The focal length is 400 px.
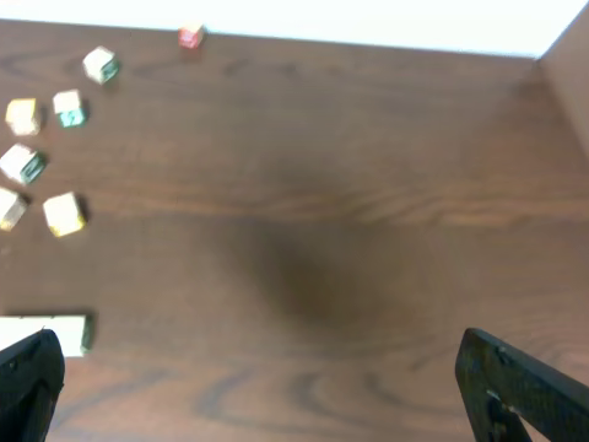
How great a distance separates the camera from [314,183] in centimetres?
53.1

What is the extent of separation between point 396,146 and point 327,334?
29.5cm

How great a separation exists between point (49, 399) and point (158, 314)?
34.6 centimetres

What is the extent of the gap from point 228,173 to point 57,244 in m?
0.222

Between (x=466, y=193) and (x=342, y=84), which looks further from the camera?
(x=342, y=84)

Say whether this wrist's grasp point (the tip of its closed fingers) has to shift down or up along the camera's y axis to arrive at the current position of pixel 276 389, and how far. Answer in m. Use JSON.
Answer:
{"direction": "down", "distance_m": 0.136}

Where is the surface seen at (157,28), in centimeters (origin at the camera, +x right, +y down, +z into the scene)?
(-22.1, -31.1, 62.0)

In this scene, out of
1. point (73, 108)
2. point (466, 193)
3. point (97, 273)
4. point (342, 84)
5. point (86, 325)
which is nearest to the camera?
point (86, 325)

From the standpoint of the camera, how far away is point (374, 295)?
1.547 feet

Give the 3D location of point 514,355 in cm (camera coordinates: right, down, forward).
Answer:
(4.3, 2.6, 8.3)

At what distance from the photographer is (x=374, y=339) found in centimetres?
44.7

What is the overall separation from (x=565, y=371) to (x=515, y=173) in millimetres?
269

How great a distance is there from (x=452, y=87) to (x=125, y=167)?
0.523 m

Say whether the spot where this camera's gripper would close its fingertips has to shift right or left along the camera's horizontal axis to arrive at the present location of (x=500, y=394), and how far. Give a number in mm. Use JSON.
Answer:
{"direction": "right", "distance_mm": 51}

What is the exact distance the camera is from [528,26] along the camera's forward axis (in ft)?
2.265

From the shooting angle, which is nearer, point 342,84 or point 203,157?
point 203,157

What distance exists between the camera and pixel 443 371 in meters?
0.445

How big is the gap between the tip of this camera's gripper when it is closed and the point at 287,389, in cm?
33.8

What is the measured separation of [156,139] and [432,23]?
482 millimetres

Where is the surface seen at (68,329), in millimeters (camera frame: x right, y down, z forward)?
(-225, 108, 374)

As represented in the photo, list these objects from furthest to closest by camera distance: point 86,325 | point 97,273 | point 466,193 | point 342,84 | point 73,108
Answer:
point 342,84 → point 466,193 → point 73,108 → point 97,273 → point 86,325

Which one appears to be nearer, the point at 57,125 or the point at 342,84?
the point at 57,125

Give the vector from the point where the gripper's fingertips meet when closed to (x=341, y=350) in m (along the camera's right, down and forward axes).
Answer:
(0.060, 0.104, 0.339)

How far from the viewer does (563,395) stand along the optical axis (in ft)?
0.231

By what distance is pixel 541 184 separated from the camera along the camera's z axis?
0.601 meters

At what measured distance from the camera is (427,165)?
58.1cm

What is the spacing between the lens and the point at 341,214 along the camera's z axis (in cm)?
51.6
